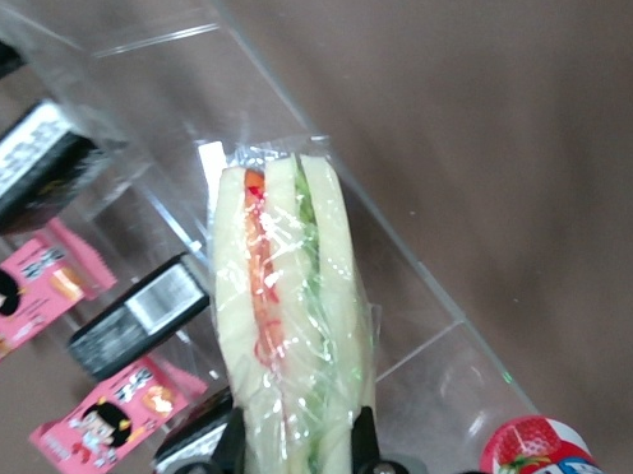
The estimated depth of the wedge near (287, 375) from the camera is 13.9 cm.
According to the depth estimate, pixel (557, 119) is 34.5 cm from the camera.
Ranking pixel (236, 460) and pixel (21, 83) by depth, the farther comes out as pixel (21, 83).
